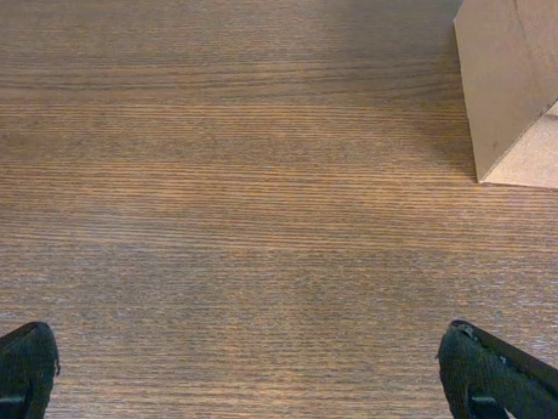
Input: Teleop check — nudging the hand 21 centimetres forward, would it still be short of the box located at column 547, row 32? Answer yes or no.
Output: No.
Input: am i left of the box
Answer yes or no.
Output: Yes.
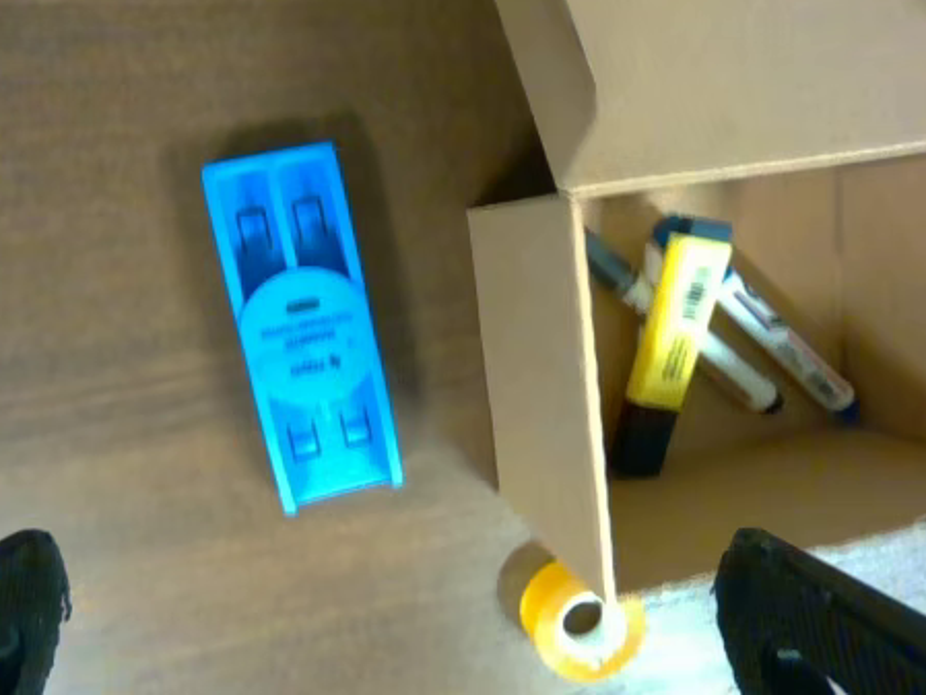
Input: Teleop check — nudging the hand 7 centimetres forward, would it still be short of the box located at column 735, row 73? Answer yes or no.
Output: Yes.
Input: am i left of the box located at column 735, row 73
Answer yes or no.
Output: Yes.
